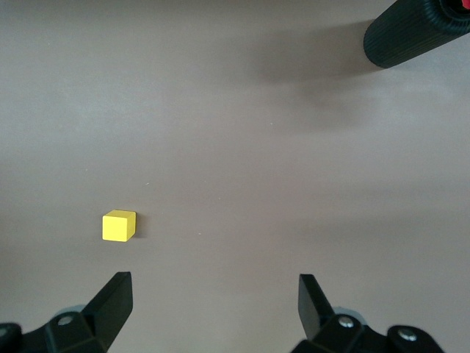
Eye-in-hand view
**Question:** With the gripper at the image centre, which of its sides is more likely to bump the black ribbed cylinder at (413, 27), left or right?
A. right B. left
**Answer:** A

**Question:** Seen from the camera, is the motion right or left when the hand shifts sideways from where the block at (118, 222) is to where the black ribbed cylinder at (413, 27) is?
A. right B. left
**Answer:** A

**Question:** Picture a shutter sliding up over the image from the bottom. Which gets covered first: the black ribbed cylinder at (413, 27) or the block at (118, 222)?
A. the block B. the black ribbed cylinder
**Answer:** A

